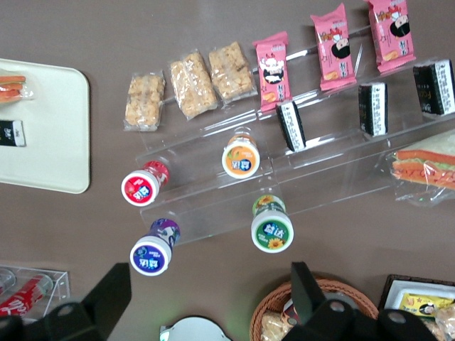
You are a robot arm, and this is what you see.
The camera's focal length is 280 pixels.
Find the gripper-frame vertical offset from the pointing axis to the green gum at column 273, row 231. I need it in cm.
5.0 cm down
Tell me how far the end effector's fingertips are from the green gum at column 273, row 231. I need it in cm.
21.2 cm
